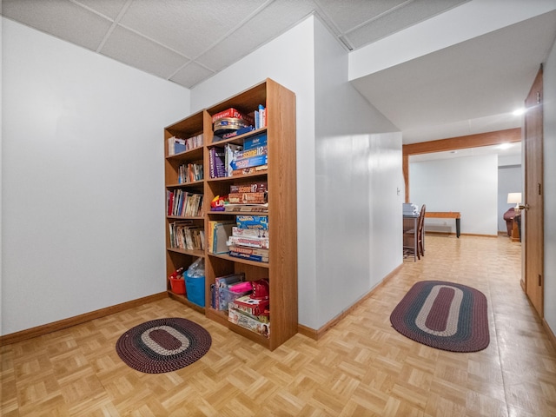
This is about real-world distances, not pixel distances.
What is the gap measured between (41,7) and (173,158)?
1.44 meters

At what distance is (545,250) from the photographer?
196 cm

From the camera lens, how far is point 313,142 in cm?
186

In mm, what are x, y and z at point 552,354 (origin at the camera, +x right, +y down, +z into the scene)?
(1802, 954, 1605)

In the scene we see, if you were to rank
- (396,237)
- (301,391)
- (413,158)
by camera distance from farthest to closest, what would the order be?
(413,158) → (396,237) → (301,391)

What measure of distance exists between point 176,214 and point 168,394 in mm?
1763

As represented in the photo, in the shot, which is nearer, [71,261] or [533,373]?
[533,373]

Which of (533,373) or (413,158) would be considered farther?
(413,158)

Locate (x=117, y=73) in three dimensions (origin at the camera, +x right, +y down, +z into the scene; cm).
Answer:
(-159, -134, 244)

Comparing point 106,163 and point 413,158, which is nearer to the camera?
point 106,163

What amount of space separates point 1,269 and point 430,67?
376cm

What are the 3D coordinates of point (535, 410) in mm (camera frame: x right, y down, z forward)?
(1239, 972, 1179)

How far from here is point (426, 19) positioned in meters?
1.92

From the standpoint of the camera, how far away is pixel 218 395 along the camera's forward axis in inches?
51.8

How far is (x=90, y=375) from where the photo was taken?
1.49 m

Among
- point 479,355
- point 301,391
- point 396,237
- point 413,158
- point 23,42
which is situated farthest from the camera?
point 413,158

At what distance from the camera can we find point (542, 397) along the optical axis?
49.4 inches

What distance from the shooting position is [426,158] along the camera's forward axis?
25.5ft

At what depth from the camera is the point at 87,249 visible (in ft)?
7.30

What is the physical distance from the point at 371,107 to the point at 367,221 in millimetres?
1345

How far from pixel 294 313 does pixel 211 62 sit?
2501 mm

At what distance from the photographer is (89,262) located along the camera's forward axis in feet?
7.34

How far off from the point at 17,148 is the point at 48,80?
63cm
